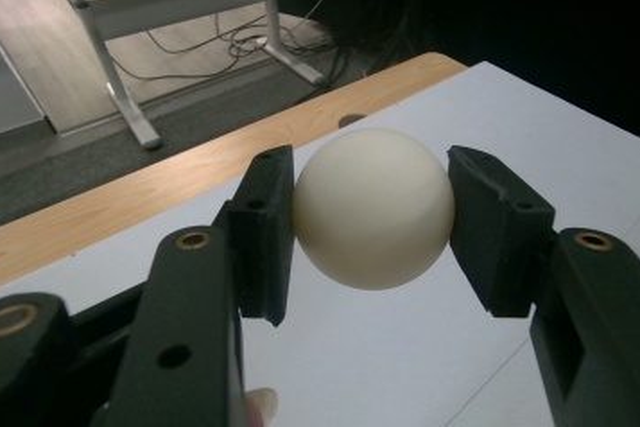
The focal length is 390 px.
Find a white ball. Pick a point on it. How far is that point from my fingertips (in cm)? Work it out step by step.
Where the fingertips would meet: at (362, 194), depth ≈ 10.8 cm
White ball: at (373, 196), depth ≈ 9.6 cm
Ahead = object depth − fingertip depth = 9.6 − 10.8 = -1.2 cm
Right of the fingertips ≈ 0.2 cm
Down from the fingertips ≈ 0.1 cm
Distance = √(ahead² + right² + down²) = √((-1.2)² + 0.2² + 0.1²) = 1.2 cm
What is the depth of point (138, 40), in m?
2.11
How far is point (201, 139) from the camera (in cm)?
155.7
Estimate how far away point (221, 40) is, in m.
2.17
